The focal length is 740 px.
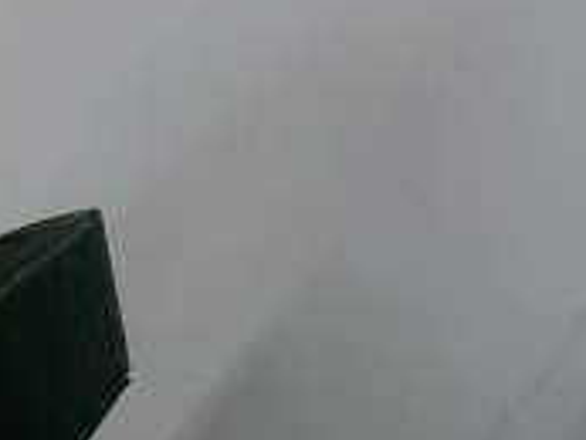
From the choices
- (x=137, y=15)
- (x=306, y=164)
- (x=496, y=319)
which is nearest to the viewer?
(x=496, y=319)

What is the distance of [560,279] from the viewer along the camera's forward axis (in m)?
0.113

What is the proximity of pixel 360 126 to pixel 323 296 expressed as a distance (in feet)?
0.108

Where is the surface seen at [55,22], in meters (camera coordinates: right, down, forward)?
(-0.048, -0.041, 0.166)

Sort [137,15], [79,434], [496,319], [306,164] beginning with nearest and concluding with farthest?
1. [79,434]
2. [496,319]
3. [306,164]
4. [137,15]

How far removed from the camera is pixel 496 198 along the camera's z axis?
4.80 inches

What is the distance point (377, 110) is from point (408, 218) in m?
0.023

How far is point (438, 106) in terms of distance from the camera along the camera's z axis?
0.436 ft

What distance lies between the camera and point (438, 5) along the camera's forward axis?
0.468 ft

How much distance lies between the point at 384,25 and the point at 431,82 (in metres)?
0.017

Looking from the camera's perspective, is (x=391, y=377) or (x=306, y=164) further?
(x=306, y=164)

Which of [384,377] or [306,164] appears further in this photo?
[306,164]

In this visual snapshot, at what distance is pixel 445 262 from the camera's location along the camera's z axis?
4.70 inches

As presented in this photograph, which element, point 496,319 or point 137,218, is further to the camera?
point 137,218

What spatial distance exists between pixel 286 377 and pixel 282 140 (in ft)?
0.146

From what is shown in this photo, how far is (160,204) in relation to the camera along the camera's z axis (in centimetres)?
13.9

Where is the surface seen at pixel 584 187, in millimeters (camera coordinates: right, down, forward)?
(49, -6, 118)

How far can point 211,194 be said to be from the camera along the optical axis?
0.137 m

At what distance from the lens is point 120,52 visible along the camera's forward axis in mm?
158

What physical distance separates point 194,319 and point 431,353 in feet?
0.133

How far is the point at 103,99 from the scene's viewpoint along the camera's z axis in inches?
6.04

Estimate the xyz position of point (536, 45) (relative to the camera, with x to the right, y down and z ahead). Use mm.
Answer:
(45, -32, 133)

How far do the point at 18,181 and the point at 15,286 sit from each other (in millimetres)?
76
